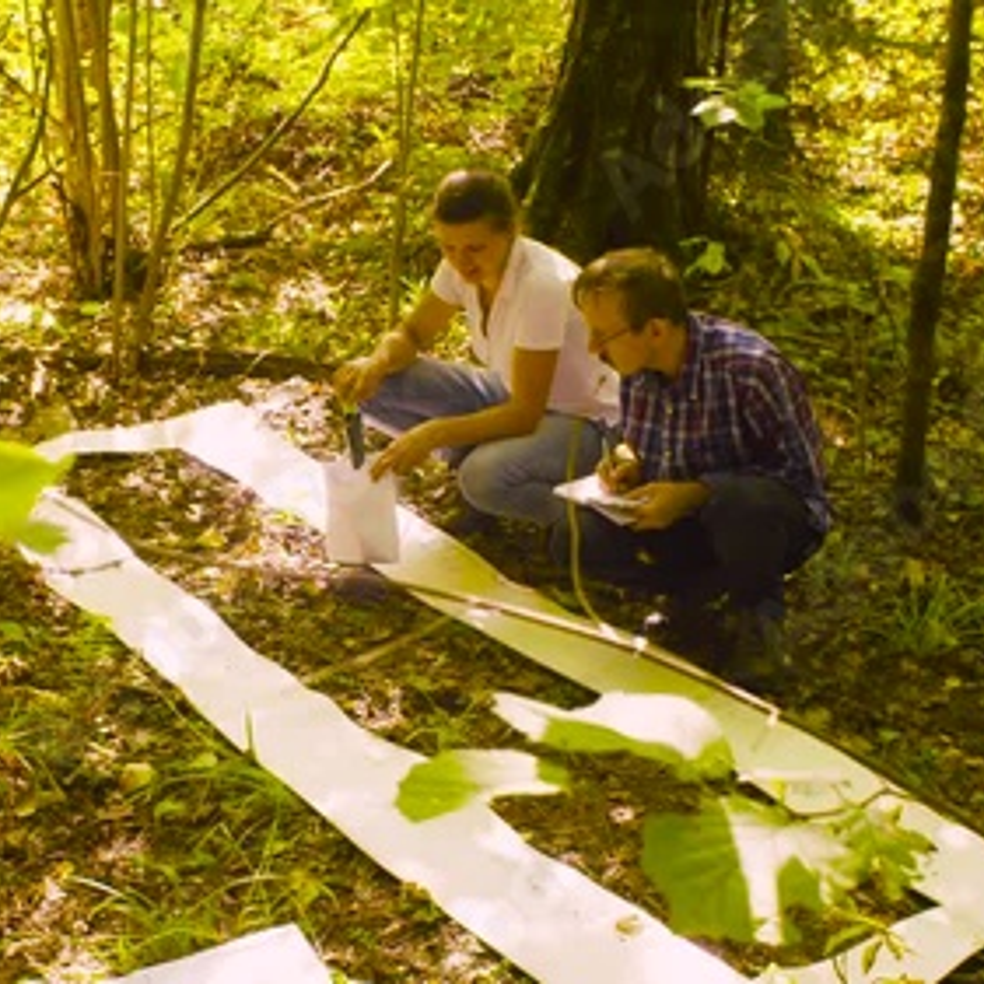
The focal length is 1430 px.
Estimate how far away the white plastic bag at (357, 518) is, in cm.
340.0
